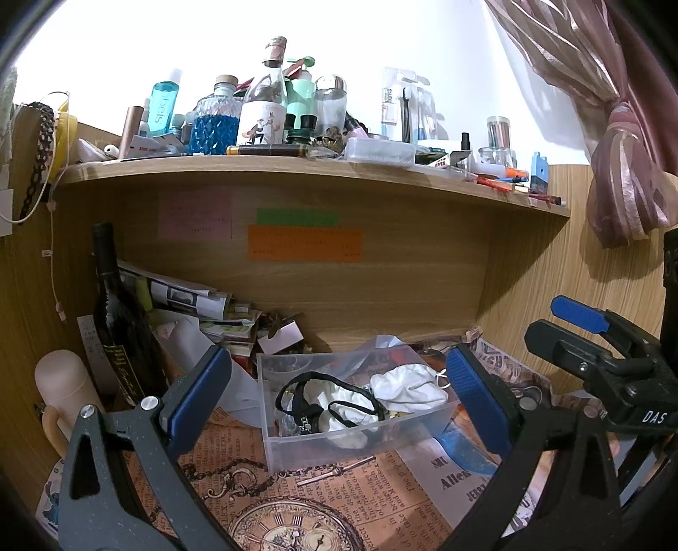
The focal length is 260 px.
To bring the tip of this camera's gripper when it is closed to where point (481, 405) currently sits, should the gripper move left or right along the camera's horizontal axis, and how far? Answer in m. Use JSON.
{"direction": "right", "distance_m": 0.050}

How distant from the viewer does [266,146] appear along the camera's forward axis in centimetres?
20.9

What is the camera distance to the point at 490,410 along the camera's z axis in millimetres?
66

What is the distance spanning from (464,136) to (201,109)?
0.308m

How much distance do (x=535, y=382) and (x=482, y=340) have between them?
0.618 feet

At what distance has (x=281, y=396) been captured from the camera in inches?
10.19

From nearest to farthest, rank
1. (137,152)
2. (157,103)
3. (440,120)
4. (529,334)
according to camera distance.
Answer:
1. (529,334)
2. (137,152)
3. (157,103)
4. (440,120)

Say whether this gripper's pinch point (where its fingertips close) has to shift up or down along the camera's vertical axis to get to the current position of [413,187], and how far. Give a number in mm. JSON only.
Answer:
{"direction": "up", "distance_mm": 130}

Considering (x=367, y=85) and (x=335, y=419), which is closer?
(x=335, y=419)

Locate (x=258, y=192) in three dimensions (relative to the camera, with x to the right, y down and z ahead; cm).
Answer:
(-13.7, -13.9, 41.3)

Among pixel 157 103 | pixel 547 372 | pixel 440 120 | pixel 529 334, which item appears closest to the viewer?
pixel 529 334

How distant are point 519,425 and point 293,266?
43.3cm

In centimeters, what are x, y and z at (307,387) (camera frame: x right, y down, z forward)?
(-3.8, 13.6, 29.3)

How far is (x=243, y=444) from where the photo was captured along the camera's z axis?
0.272 metres

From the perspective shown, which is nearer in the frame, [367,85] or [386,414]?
[386,414]

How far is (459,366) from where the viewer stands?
95 millimetres

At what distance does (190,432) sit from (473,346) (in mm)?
645

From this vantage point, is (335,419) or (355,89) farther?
(355,89)

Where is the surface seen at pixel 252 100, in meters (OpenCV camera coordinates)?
(-0.092, -0.185, 0.222)

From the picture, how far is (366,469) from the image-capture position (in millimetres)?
253

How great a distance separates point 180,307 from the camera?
1.013 feet

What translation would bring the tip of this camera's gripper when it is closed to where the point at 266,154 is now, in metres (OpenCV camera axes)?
(-0.065, -0.143, 0.081)

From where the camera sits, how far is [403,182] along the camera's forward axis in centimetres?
24.3

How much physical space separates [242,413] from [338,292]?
277 millimetres

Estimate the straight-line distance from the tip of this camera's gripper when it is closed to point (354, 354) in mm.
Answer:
288

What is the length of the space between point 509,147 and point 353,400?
1.802ft

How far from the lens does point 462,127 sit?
0.470m
